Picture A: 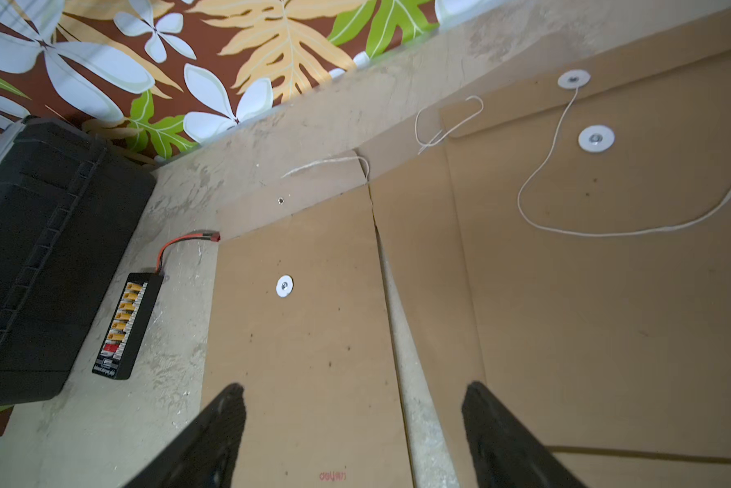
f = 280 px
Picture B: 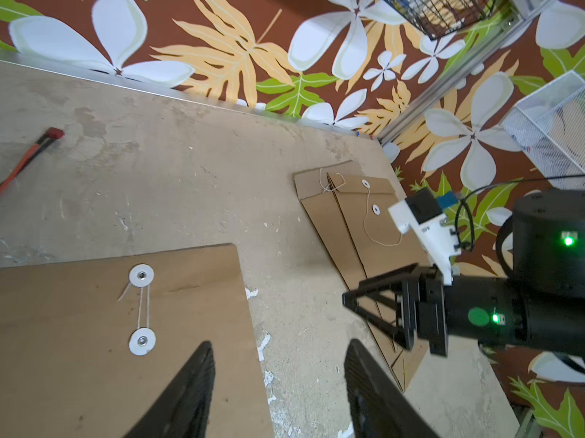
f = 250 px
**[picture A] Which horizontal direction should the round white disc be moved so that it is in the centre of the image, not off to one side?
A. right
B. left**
B.

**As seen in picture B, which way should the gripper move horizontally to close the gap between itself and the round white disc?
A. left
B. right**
A.

